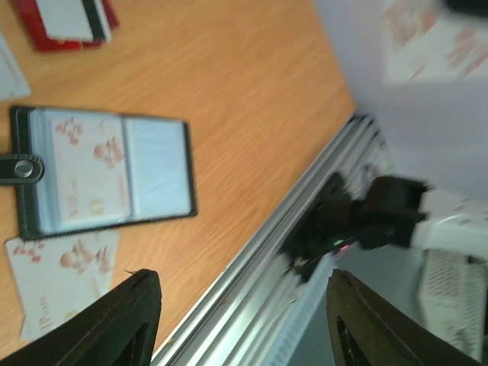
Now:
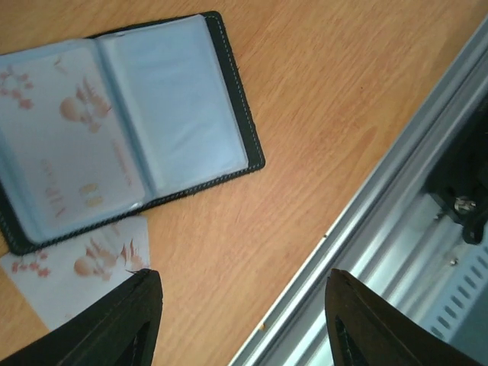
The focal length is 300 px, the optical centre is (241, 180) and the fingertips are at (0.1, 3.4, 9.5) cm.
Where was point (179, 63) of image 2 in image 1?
[165, 143]
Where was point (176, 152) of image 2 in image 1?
[151, 193]
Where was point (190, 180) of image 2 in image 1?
[155, 212]
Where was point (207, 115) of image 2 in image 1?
[173, 177]
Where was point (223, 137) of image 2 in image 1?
[178, 192]
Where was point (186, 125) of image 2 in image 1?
[160, 179]
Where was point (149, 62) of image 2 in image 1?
[149, 137]
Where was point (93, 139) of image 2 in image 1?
[108, 172]
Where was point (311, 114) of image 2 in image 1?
[225, 191]
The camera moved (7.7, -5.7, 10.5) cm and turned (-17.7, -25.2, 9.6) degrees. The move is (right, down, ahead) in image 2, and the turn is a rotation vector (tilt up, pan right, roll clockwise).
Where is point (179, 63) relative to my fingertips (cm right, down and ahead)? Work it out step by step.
Same point in image 1: (165, 143)
Lens distortion: small
Without the rotation = (165, 143) rotated by (17.7, 25.2, -9.6) degrees = (285, 46)
Shift in x = 285 - 179 = 106 px
Pixels from centre = 285 - 241 = 44 px
Depth = (focal length * move right - pixels from centre * move ahead) / shift = (300 * 7.7 - 44 * 10.5) / 106 = (2310 - 462) / 106 = 1848 / 106 = 17.4 cm
Right of the camera = (x - centre x) * depth / focal length = (179 - 241) * 17.4 / 300 = -3.6 cm
Down from the camera = (y - centre y) * depth / focal length = (63 - 180) * 17.4 / 300 = -6.8 cm
Offset = (right, down, depth) - fingertips = (-3.6, -6.8, 17.4) - (0.1, 3.4, 9.5) = (-3.7, -10.2, 7.9) cm
Between the fingers? no
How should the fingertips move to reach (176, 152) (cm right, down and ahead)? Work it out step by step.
Same point in image 1: (151, 193)
Lens distortion: small
Without the rotation = (151, 193) rotated by (17.7, 25.2, -9.6) degrees = (281, 102)
Shift in x = 281 - 176 = 105 px
Pixels from centre = 281 - 241 = 40 px
Depth = (focal length * move right - pixels from centre * move ahead) / shift = (300 * 7.7 - 40 * 10.5) / 105 = (2310 - 420) / 105 = 1890 / 105 = 18.0 cm
Right of the camera = (x - centre x) * depth / focal length = (176 - 241) * 18.0 / 300 = -3.9 cm
Down from the camera = (y - centre y) * depth / focal length = (152 - 180) * 18.0 / 300 = -1.7 cm
Offset = (right, down, depth) - fingertips = (-3.9, -1.7, 18.0) - (0.1, 3.4, 9.5) = (-4.0, -5.1, 8.5) cm
Between the fingers? no
